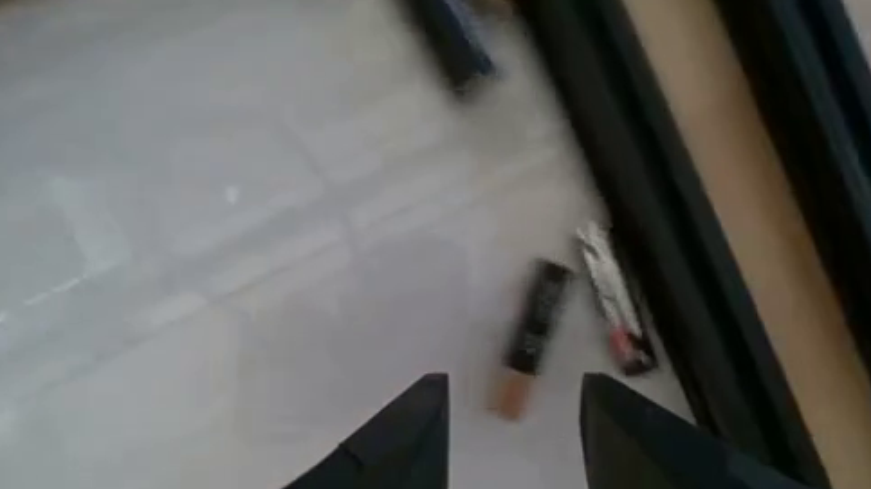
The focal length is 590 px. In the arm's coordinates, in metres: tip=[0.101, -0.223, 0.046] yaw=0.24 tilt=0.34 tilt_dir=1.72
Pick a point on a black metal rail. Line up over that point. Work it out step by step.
Black metal rail: at (783, 9)
Where the gripper would land: (504, 367)
Error right in the picture ~ 0.074 m
Error up in the picture ~ 0.094 m
Picture right, in the arm's axes = (cos(yaw), sin(yaw)) = (cos(0.24), sin(0.24)) = (0.971, 0.238)
Picture up, in the arm's axes = (-sin(yaw), cos(yaw)) = (-0.238, 0.971)
Move = error right * picture right + error up * picture up = 0.074 * (0.971, 0.238) + 0.094 * (-0.238, 0.971) = (0.049, 0.109) m
New position = tip + move = (0.101, -0.223) + (0.049, 0.109) = (0.150, -0.114) m
Distance to move = sqrt(0.049**2 + 0.109**2) = 0.120 m
Lined up to begin with (within 0.02 m)? 0.120 >= 0.02, so no
